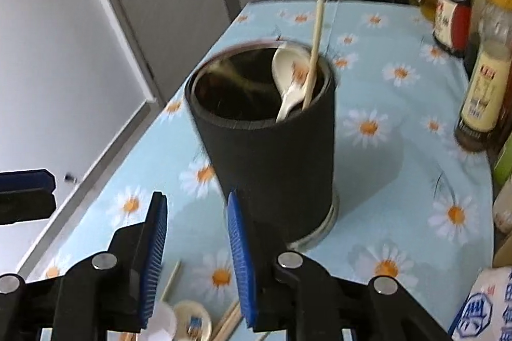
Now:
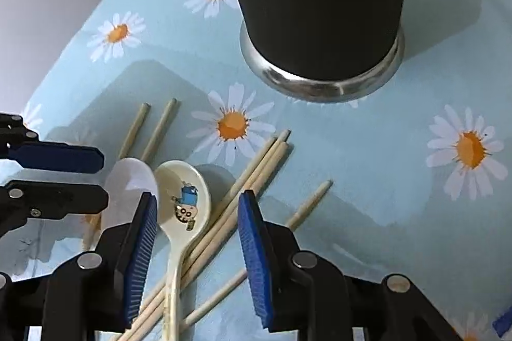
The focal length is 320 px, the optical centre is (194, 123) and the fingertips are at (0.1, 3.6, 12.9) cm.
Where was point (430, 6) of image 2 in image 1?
[361, 173]
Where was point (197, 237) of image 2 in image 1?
out of view
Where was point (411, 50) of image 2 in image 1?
[343, 212]
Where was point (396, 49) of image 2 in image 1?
[332, 211]
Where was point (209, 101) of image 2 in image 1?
[204, 262]
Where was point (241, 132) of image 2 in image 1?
[227, 281]
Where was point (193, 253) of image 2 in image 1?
out of view
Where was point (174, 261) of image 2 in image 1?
out of view
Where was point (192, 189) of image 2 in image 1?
[198, 318]
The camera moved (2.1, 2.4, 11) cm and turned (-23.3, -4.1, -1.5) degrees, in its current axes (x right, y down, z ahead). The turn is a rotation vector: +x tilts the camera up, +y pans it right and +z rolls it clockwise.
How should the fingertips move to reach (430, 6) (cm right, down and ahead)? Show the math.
Same point in image 1: (361, 173)
Lens distortion: too large to triangulate
Estimated depth ≈ 18.5 cm
Right of the camera ≈ 18.3 cm
Down from the camera ≈ -9.0 cm
From the fingertips = (right, down, depth) - fingertips = (18.3, -9.0, 18.5) - (0.1, 3.6, 12.9) = (18.2, -12.6, 5.6) cm
Between the fingers? no
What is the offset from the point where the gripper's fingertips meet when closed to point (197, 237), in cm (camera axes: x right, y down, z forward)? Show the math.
Same point in image 1: out of view, so can't triangulate
Estimated depth ≈ 17.2 cm
Right of the camera ≈ 0.1 cm
Down from the camera ≈ 6.5 cm
From the fingertips = (right, down, depth) - fingertips = (0.1, 6.5, 17.2) - (0.1, 3.6, 12.9) = (0.0, 2.9, 4.3) cm
Between the fingers? no
